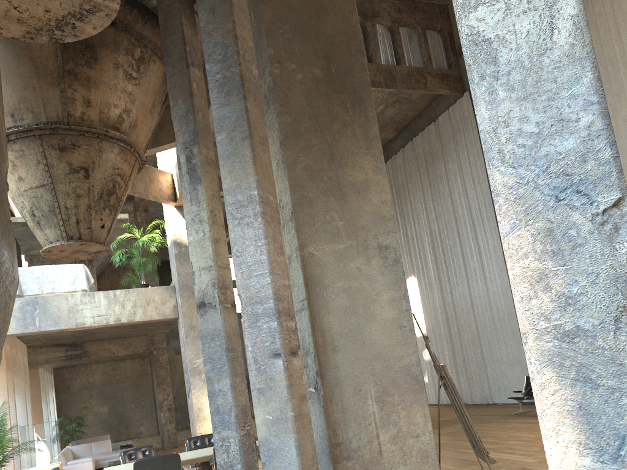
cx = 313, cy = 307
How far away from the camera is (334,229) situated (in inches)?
203

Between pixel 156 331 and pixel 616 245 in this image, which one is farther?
pixel 156 331

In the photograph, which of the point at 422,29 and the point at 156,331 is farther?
the point at 156,331

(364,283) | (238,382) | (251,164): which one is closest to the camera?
(251,164)

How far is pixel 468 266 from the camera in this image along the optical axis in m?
15.6

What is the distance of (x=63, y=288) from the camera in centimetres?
1153

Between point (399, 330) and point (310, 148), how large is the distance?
197 cm

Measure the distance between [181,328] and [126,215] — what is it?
3.76m

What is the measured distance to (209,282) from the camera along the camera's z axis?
581cm

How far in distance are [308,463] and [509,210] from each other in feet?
9.59

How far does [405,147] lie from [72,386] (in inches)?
728

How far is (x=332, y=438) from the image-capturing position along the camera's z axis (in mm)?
4788

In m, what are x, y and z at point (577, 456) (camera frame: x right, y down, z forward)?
(0.69, 0.39, 1.40)

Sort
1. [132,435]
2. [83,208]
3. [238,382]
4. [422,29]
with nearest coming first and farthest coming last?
[238,382] < [83,208] < [422,29] < [132,435]

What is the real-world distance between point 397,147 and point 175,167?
9.87 meters

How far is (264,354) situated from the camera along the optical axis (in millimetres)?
4015

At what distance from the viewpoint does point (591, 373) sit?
1.40m

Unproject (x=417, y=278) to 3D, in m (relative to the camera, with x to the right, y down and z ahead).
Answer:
(3.49, -0.99, 17.98)

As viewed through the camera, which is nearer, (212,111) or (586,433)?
(586,433)

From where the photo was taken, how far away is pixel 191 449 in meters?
9.46

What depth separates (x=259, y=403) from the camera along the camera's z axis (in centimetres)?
401

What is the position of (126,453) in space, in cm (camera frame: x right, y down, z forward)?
(-313, 243, 899)

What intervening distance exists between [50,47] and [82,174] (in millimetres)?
1382
